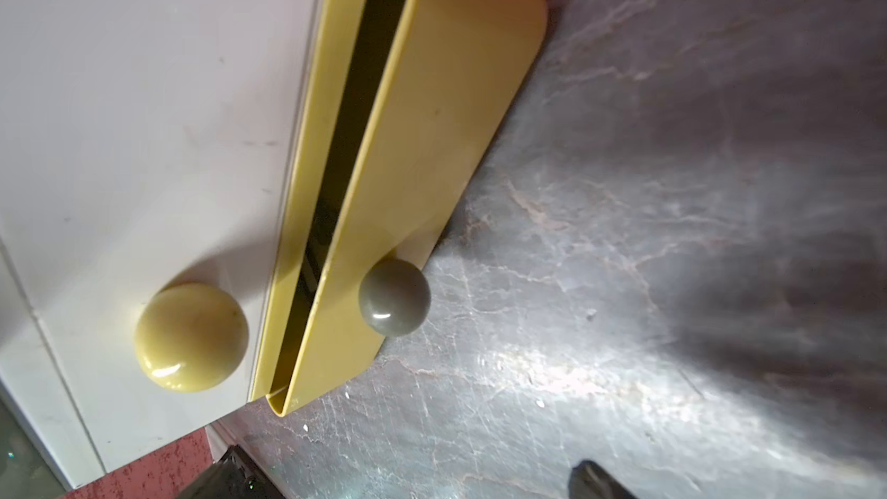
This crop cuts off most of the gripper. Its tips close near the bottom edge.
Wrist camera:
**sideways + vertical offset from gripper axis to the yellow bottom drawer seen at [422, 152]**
0.7 cm to the right / 7.2 cm up.

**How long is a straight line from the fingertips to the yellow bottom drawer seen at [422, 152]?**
About 8.9 cm.

